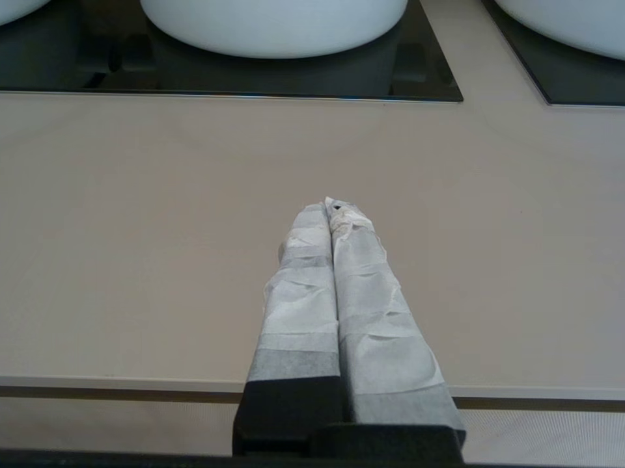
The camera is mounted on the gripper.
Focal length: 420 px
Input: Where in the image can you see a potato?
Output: Potato not visible.
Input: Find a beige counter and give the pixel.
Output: (71, 228)
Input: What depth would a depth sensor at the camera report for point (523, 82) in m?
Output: 0.407 m.
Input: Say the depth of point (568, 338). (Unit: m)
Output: 0.238 m.
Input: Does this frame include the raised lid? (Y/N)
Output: N.
